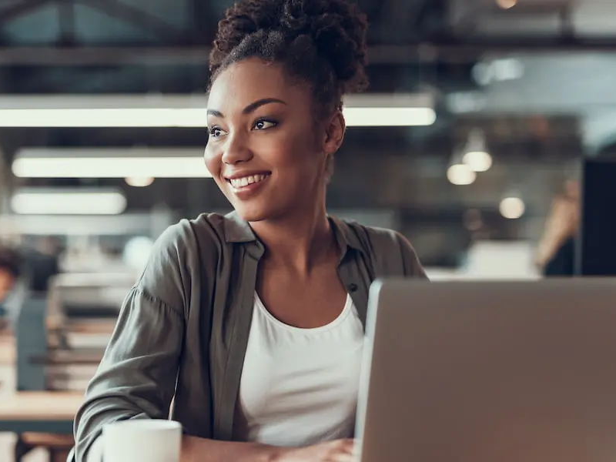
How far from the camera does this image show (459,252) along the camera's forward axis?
1512 cm

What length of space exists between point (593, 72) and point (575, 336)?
11.6m

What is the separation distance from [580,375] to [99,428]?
25.0 inches

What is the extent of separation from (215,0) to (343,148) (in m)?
3.81

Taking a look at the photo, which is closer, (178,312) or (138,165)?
(178,312)

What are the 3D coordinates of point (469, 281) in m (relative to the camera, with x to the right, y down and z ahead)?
(0.17, 0.05, 1.00)

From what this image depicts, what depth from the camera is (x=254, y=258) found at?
1.53 m

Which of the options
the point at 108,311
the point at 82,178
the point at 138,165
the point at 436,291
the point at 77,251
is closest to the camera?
the point at 436,291

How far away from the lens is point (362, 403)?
98 cm

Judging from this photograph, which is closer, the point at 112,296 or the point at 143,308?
the point at 143,308

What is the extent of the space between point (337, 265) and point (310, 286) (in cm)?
7

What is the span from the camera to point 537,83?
12173mm

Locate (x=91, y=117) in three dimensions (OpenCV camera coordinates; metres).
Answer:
(-1.31, -0.69, 5.50)

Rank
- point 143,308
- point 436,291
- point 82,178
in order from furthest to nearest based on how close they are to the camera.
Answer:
point 82,178, point 143,308, point 436,291

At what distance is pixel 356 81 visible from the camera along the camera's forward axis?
1.61m

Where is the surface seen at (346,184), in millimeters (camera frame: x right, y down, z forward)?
(639, -785, 15559)

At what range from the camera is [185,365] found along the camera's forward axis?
1.44 metres

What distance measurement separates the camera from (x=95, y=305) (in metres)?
5.95

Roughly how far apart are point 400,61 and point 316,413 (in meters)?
9.93

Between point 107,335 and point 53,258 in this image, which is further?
point 53,258

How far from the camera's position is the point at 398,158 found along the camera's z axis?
15428mm

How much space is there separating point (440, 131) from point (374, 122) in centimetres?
875

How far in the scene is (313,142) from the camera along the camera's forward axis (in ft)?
4.86
